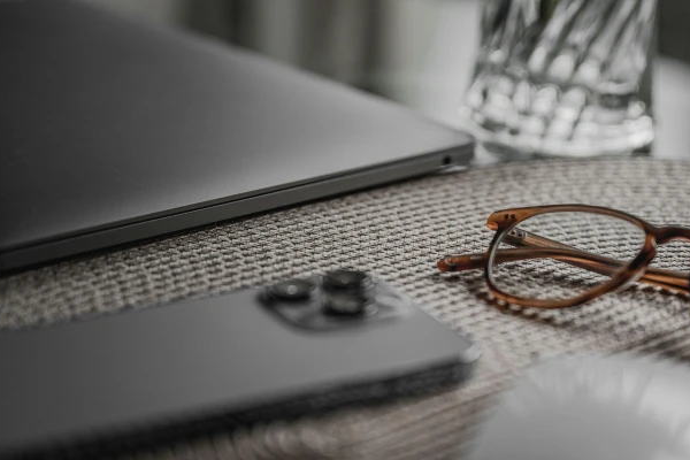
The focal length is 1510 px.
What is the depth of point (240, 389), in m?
0.389
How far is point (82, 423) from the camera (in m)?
0.373
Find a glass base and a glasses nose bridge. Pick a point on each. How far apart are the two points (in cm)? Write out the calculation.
Glass base: pixel (567, 145), depth ≈ 66.3 cm
Glasses nose bridge: pixel (683, 236), depth ≈ 47.3 cm
Difference across the image ≈ 5.2 cm
Depth difference = 66.3 - 47.3 = 19.0 cm
Straight-line distance = sqrt(difference across the image^2 + depth difference^2) = sqrt(5.2^2 + 19.0^2) = 19.7 cm
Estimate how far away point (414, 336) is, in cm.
41.5
